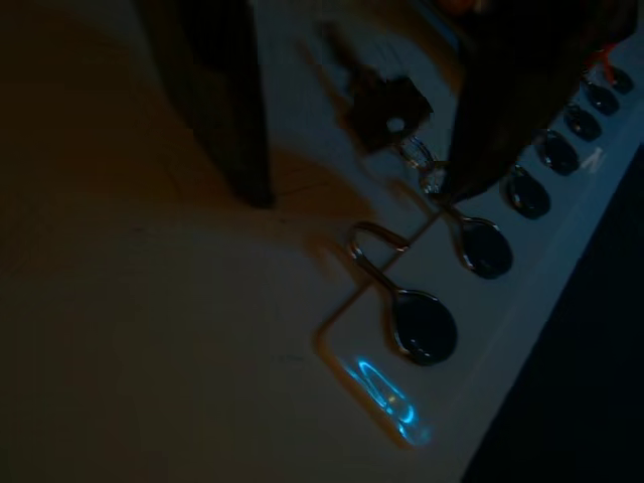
Prompt: Tell me which of the point at (x=535, y=214) and the point at (x=344, y=137) is more distant from the lens.
Response: the point at (x=535, y=214)

Prompt: Tell me which of the point at (x=368, y=143) and the point at (x=370, y=464) is more distant from the lens.
Response: the point at (x=368, y=143)

Prompt: For this image, is the point at (x=366, y=137) less than 5 centimetres away from the camera? Reply YES or NO.
Response: NO

Prompt: How far off is the point at (x=418, y=399) from whoever took this picture? Round it.
Response: 10 centimetres

Prompt: What's the distance from my viewpoint to the point at (x=391, y=258)? Round it.
Response: 12 centimetres

Prompt: How far would I have to move to get from the point at (x=418, y=399) to the point at (x=368, y=143) in a straight line? Round it.
Response: 7 centimetres

